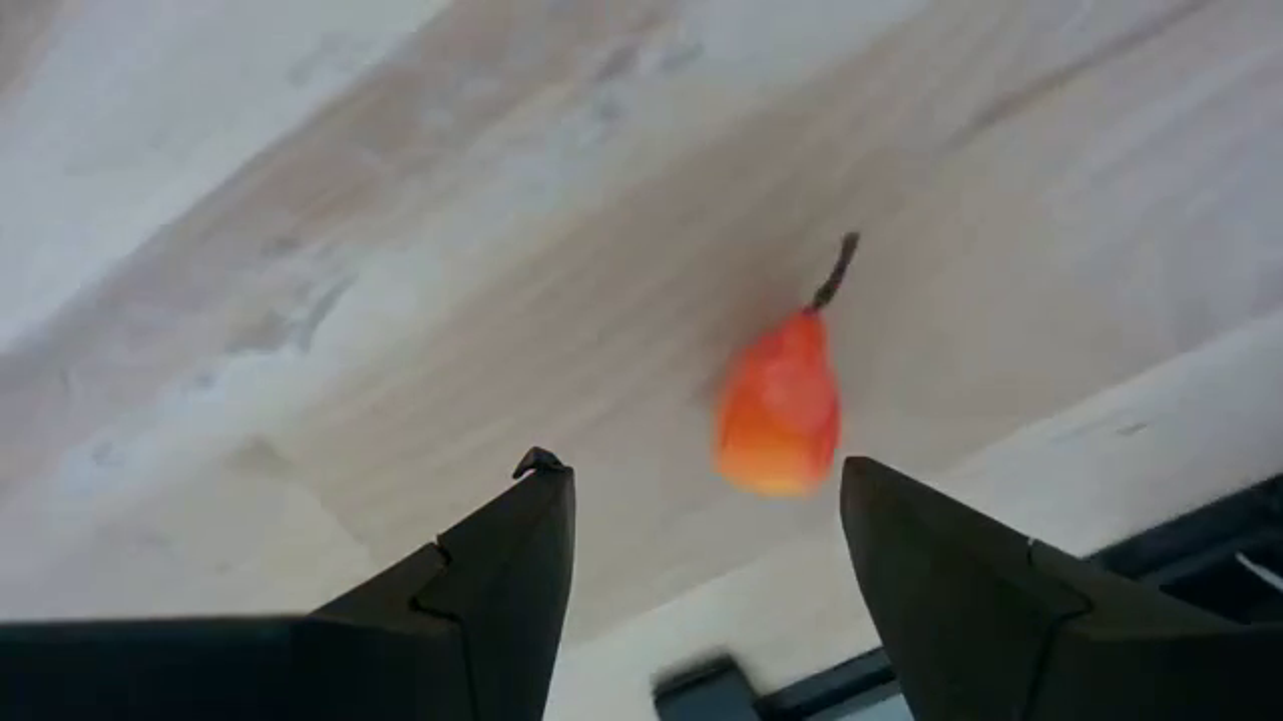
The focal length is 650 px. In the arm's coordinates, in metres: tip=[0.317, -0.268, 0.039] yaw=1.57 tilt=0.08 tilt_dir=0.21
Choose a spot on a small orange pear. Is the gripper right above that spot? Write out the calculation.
Small orange pear: at (778, 409)
Going straight down, the gripper lands at: (689, 377)
Offset right in the image ≈ 0.016 m
Offset up in the image ≈ 0.003 m
Image right, in the arm's axes = (cos(yaw), sin(yaw)) = (cos(1.57), sin(1.57)) = (0.001, 1.000)
Image up, in the arm's axes = (-sin(yaw), cos(yaw)) = (-1.000, 0.001)
Move = offset right × image right + offset up × image up = 0.016 × (0.001, 1.000) + 0.003 × (-1.000, 0.001) = (-0.003, 0.016) m
Goal = tip + move = (0.317, -0.268) + (-0.003, 0.016) = (0.314, -0.252) m
Distance to move = √((-0.003)² + 0.016²) = 0.016 m
Lined up (within 0.02 m)? 0.016 < 0.02, so yes
